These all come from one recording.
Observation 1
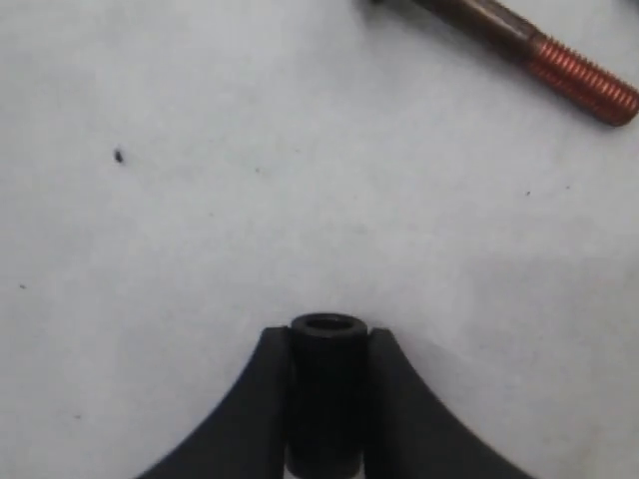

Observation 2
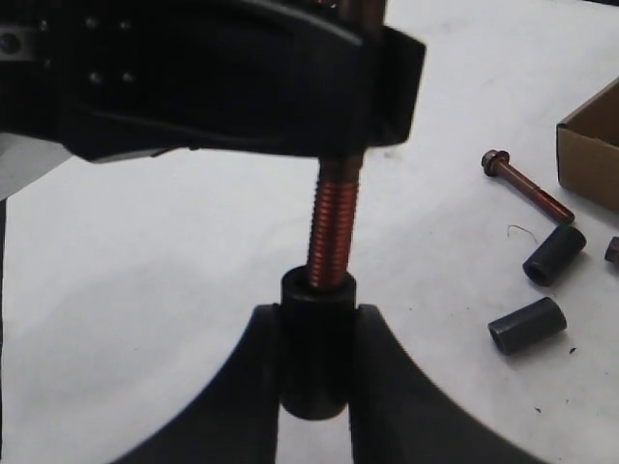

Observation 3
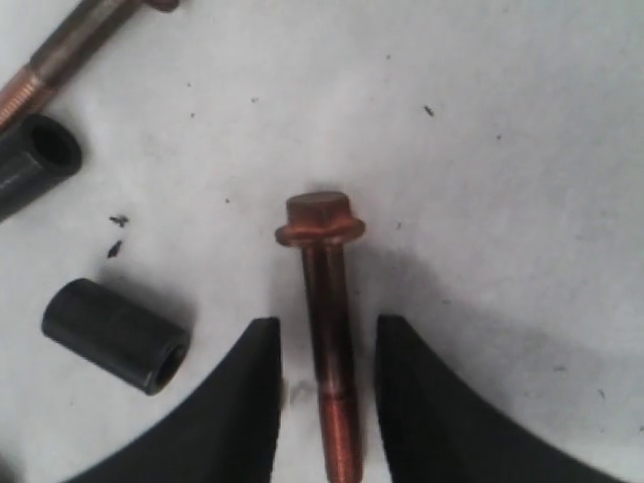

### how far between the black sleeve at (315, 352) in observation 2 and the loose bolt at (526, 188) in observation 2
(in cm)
24.5 centimeters

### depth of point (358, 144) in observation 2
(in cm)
8.8 centimeters

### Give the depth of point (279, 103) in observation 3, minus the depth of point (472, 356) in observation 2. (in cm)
-12.7 centimeters

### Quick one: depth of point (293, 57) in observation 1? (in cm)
14.5 centimeters

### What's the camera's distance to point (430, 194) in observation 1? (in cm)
13.4 centimeters

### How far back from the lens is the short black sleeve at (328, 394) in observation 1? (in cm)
10.3 centimeters

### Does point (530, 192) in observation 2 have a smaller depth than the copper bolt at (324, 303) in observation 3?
no

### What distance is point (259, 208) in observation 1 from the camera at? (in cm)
14.5 centimeters

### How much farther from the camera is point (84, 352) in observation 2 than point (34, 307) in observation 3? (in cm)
19.2 centimeters

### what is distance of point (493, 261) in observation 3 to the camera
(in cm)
11.5 centimeters

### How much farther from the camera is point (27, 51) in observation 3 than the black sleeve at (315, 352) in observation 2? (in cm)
3.0 centimeters

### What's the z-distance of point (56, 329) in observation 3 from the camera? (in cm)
12.8 centimeters

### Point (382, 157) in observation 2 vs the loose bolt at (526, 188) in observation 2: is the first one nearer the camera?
no

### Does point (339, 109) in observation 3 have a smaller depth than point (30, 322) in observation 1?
yes

